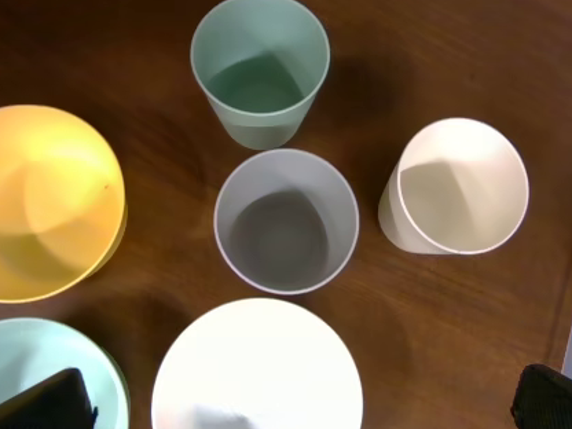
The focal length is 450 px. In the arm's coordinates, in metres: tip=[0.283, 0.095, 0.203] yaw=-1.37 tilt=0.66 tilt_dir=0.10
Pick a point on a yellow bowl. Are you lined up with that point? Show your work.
Yellow bowl: at (18, 198)
Spot straight below the gripper: (280, 345)
Error right in the picture ≈ -0.181 m
Error up in the picture ≈ 0.094 m
Picture right, in the arm's axes = (cos(yaw), sin(yaw)) = (cos(-1.37), sin(-1.37)) = (0.199, -0.980)
Picture up, in the arm's axes = (-sin(yaw), cos(yaw)) = (0.980, 0.199)
Move = error right × picture right + error up × picture up = -0.181 × (0.199, -0.980) + 0.094 × (0.980, 0.199) = (0.056, 0.196) m
Target = tip + move = (0.283, 0.095) + (0.056, 0.196) = (0.339, 0.291) m
Distance to move = √(0.056² + 0.196²) = 0.204 m
Lined up (within 0.02 m)? 0.204 ≥ 0.02, so no
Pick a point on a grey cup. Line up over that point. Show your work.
Grey cup: at (286, 239)
Spot straight below the gripper: (280, 345)
Error right in the picture ≈ 0.002 m
Error up in the picture ≈ 0.071 m
Picture right, in the arm's axes = (cos(yaw), sin(yaw)) = (cos(-1.37), sin(-1.37)) = (0.199, -0.980)
Picture up, in the arm's axes = (-sin(yaw), cos(yaw)) = (0.980, 0.199)
Move = error right × picture right + error up × picture up = 0.002 × (0.199, -0.980) + 0.071 × (0.980, 0.199) = (0.070, 0.012) m
Target = tip + move = (0.283, 0.095) + (0.070, 0.012) = (0.353, 0.107) m
Distance to move = √(0.070² + 0.012²) = 0.071 m
Already lined up (within 0.02 m)? 0.071 ≥ 0.02, so no
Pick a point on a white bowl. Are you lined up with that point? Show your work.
White bowl: at (259, 398)
Spot straight below the gripper: (280, 345)
Error right in the picture ≈ -0.013 m
Error up in the picture ≈ -0.034 m
Picture right, in the arm's axes = (cos(yaw), sin(yaw)) = (cos(-1.37), sin(-1.37)) = (0.199, -0.980)
Picture up, in the arm's axes = (-sin(yaw), cos(yaw)) = (0.980, 0.199)
Move = error right × picture right + error up × picture up = -0.013 × (0.199, -0.980) + (-0.034) × (0.980, 0.199) = (-0.036, 0.006) m
Target = tip + move = (0.283, 0.095) + (-0.036, 0.006) = (0.247, 0.101) m
Distance to move = √((-0.036)² + 0.006²) = 0.036 m
Lined up (within 0.02 m)? 0.036 ≥ 0.02, so no
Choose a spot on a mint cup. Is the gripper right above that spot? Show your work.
Mint cup: at (260, 68)
Spot straight below the gripper: (280, 345)
Error right in the picture ≈ -0.020 m
Error up in the picture ≈ 0.189 m
Picture right, in the arm's axes = (cos(yaw), sin(yaw)) = (cos(-1.37), sin(-1.37)) = (0.199, -0.980)
Picture up, in the arm's axes = (-sin(yaw), cos(yaw)) = (0.980, 0.199)
Move = error right × picture right + error up × picture up = -0.020 × (0.199, -0.980) + 0.189 × (0.980, 0.199) = (0.181, 0.057) m
Target = tip + move = (0.283, 0.095) + (0.181, 0.057) = (0.464, 0.152) m
Distance to move = √(0.181² + 0.057²) = 0.190 m
Lined up (within 0.02 m)? 0.190 ≥ 0.02, so no
